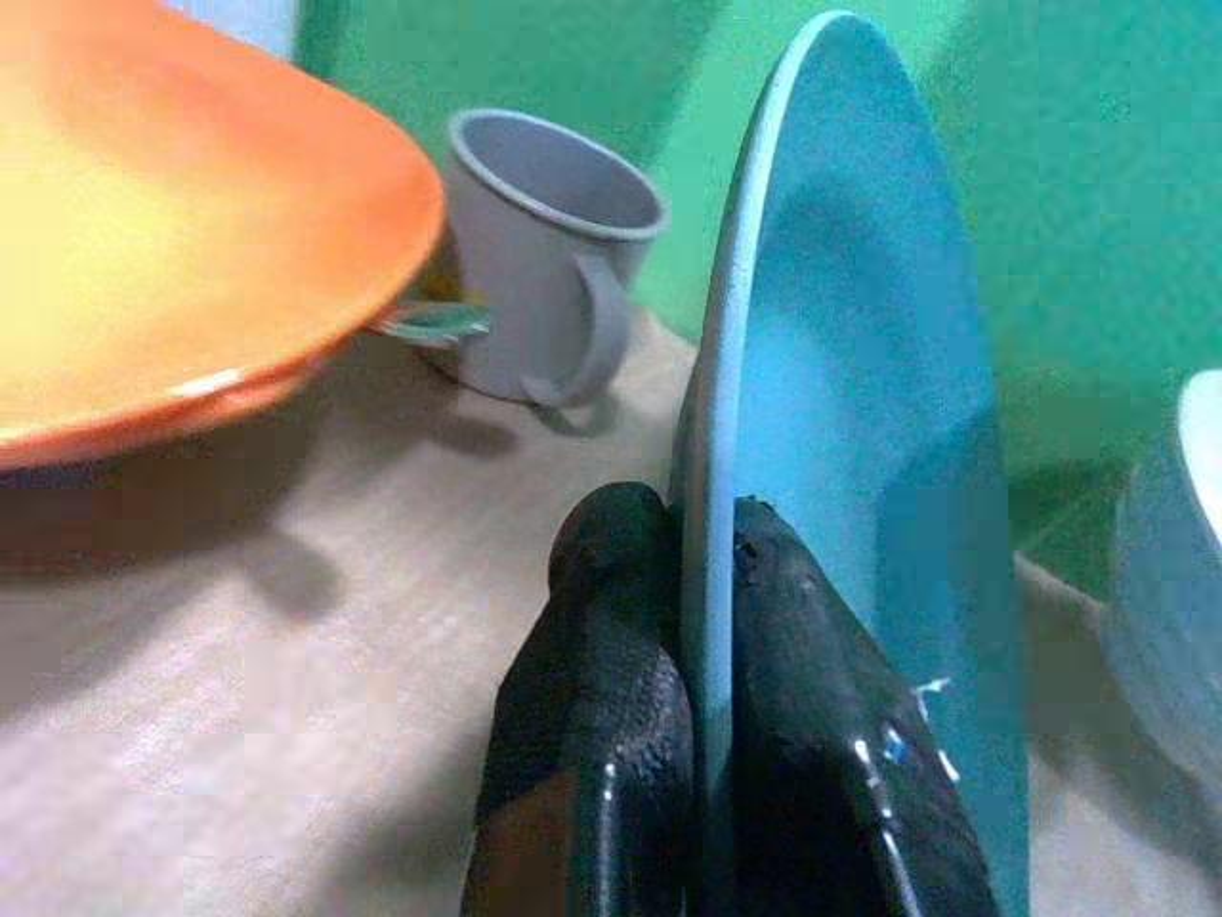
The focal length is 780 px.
the grey cup located at (x=545, y=258) measured width ... 6.4 cm.
sensor-to-grey cup located at (x=545, y=258) distance ... 24.8 cm.
